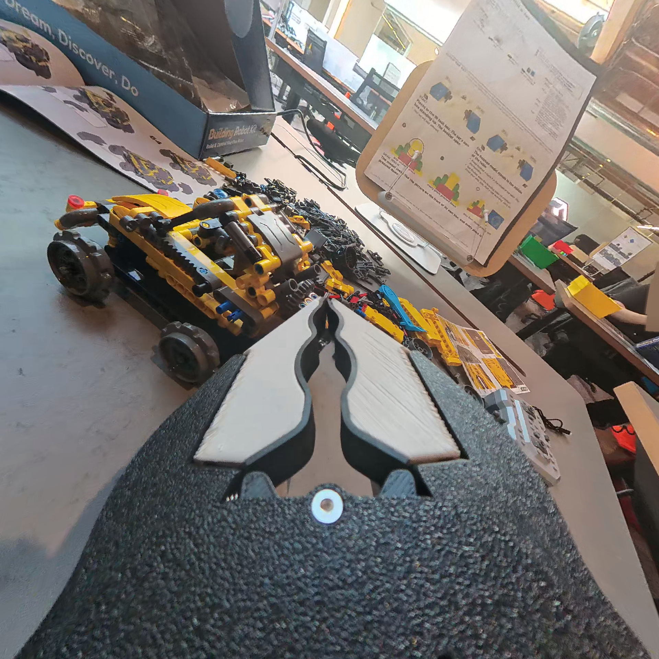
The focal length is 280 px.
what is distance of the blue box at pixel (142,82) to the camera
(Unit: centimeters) About 31.7 cm.
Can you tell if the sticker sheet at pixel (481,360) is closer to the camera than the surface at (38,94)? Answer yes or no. No.
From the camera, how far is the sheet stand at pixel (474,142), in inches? About 19.1 in.
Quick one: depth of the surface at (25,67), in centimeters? About 26.7 cm.
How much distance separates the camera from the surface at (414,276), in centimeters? About 52.2 cm.
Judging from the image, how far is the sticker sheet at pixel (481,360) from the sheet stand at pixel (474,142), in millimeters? About 379 mm.
